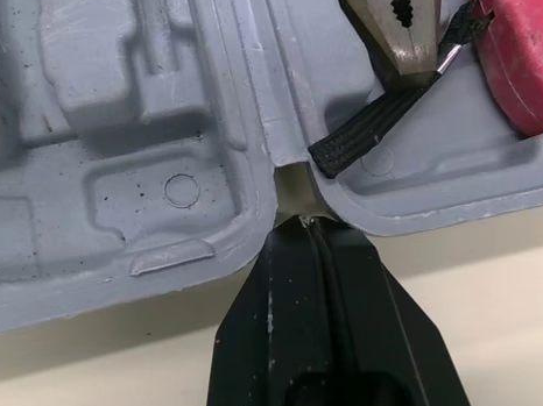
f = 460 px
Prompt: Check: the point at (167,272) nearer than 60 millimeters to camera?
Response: no

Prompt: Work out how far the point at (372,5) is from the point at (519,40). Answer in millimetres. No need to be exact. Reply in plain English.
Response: Best guess: 34 millimeters.

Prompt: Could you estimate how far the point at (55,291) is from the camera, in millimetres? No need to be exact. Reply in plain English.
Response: 82 millimeters, roughly.

